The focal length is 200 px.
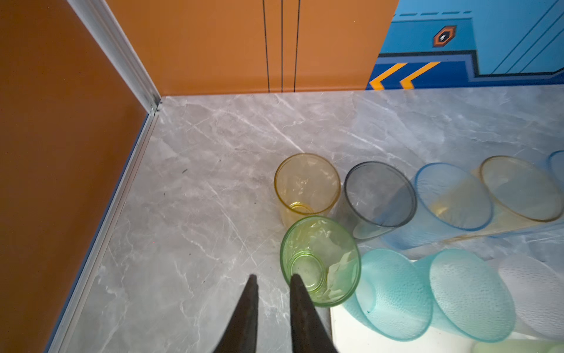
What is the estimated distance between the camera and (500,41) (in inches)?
18.30

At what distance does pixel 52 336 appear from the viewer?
32.3cm

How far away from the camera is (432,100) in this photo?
1.672 ft

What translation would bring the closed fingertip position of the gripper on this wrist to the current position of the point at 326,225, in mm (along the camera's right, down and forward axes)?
(59, 5, 131)

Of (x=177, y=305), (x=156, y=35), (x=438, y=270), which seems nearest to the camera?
(x=438, y=270)

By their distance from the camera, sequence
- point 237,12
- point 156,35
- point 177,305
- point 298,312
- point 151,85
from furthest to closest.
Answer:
1. point 151,85
2. point 156,35
3. point 237,12
4. point 177,305
5. point 298,312

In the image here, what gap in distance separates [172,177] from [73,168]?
0.550 feet

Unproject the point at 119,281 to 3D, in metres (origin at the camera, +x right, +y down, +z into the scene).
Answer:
(-0.259, 0.168, 0.329)

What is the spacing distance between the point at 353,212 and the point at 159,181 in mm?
388

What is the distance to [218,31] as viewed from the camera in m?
0.450

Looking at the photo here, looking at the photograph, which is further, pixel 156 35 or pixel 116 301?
pixel 156 35

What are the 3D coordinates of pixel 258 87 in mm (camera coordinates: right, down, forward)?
(-46, -227, 564)

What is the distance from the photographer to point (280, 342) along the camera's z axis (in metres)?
0.282

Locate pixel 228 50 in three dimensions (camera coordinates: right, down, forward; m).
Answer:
(-0.113, -0.279, 0.481)

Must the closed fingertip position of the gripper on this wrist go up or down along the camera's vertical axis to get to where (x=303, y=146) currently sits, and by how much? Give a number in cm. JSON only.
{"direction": "up", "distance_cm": 10.8}

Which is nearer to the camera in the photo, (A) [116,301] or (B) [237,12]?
(A) [116,301]

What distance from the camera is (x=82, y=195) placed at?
386mm

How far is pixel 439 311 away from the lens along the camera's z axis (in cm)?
19.6

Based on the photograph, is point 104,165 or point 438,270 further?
point 104,165

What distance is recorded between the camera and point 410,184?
24.0 cm

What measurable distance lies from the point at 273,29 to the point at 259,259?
45.4 centimetres

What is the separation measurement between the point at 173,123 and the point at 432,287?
566mm

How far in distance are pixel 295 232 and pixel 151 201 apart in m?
0.321

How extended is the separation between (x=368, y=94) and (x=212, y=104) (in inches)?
16.54

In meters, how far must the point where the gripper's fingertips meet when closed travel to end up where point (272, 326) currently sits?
0.254

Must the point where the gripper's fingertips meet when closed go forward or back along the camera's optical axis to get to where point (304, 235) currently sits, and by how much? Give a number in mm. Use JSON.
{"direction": "forward", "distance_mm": 154}

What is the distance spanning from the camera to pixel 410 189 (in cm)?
23.8
